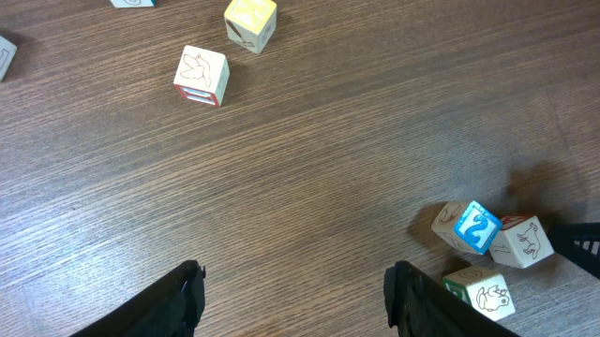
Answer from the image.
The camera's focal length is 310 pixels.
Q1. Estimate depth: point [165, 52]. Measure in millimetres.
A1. 243 millimetres

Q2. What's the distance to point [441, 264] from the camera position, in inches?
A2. 9.6 inches

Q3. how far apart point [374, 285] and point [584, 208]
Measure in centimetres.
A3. 20.1 centimetres

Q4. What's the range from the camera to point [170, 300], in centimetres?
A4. 7.3 centimetres

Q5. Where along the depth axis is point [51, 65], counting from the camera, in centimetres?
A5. 23.2 centimetres

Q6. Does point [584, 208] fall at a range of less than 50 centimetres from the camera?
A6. Yep

